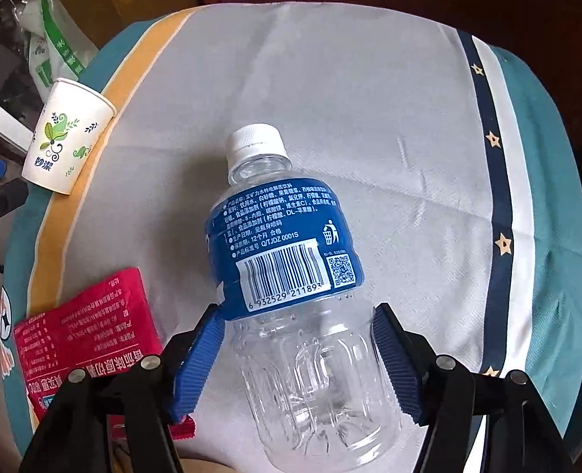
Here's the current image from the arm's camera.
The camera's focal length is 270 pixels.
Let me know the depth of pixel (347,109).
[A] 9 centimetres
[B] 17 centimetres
[B]

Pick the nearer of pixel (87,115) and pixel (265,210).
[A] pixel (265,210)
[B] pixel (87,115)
[A]

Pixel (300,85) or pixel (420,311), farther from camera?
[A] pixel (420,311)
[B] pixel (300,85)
[B]

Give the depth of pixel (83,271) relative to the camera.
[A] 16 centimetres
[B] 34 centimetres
[A]

